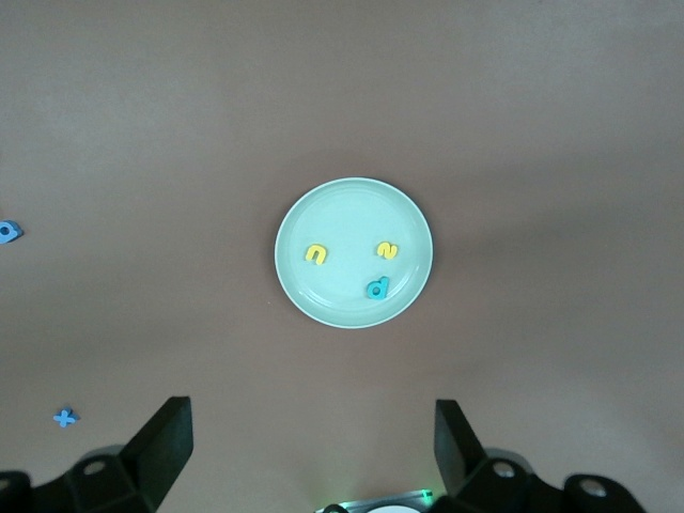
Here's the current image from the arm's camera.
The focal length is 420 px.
Question: closest to cam between the spot at (393, 90) and the spot at (53, 466)?
Answer: The spot at (393, 90).

Question: Determine whether the spot at (154, 366) or the spot at (572, 88) is closer to the camera.
Answer: The spot at (572, 88).

Question: What's the distance to the spot at (591, 62) from the camera position?
Answer: 48.5 cm.

